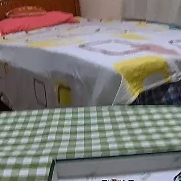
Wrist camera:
In this image, the depth of the spot at pixel x=13, y=133 is roughly 17.1 inches.
The spot at pixel x=22, y=22 is at a depth of 76.6 inches.
The distance between the lens and the spot at pixel x=149, y=19 is 76.9 inches.
Measured from the camera, the closer of the spot at pixel x=174, y=132 and the spot at pixel x=58, y=31 is the spot at pixel x=174, y=132.
From the lens, the spot at pixel x=33, y=73 is about 34.1 inches away.
The depth of the spot at pixel x=58, y=99 is 29.8 inches.
The distance separating the spot at pixel x=174, y=132 and the spot at pixel x=33, y=73 is roughly 25.3 inches.
